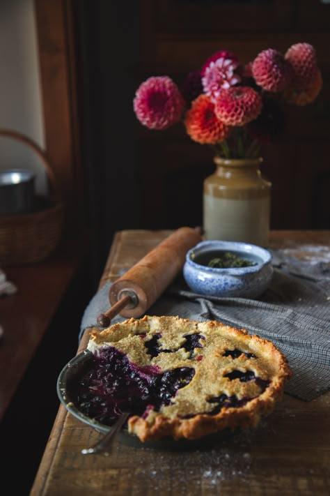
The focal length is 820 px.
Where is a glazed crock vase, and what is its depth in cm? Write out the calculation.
Pixel: (237, 201)
Endpoints: (234, 159), (239, 241)
Size in pixels = sqrt((239 - 234)**2 + (241 - 159)**2) = 82 px
Physical size ~ 13.8 cm
Distance = focal length * physical size / size in pixels = 820 * 13.8 / 82 = 138.0 cm
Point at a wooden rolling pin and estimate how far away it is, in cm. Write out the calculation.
Pixel: (150, 276)
Endpoints: (101, 325), (198, 227)
Size in pixels = sqrt((198 - 101)**2 + (325 - 227)**2) = 138 px
Physical size ~ 19.8 cm
Distance = focal length * physical size / size in pixels = 820 * 19.8 / 138 = 117.7 cm
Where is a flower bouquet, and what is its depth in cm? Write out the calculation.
Pixel: (232, 98)
Endpoints: (138, 119), (321, 79)
Size in pixels = sqrt((321 - 138)**2 + (119 - 79)**2) = 187 px
Physical size ~ 30.1 cm
Distance = focal length * physical size / size in pixels = 820 * 30.1 / 187 = 132.0 cm
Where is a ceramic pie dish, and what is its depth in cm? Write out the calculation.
Pixel: (175, 378)
Endpoints: (58, 382), (289, 376)
Size in pixels = sqrt((289 - 58)**2 + (382 - 376)**2) = 231 px
Physical size ~ 26.5 cm
Distance = focal length * physical size / size in pixels = 820 * 26.5 / 231 = 94.1 cm
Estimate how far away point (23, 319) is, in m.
1.555
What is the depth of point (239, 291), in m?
1.183
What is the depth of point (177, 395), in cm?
90.5
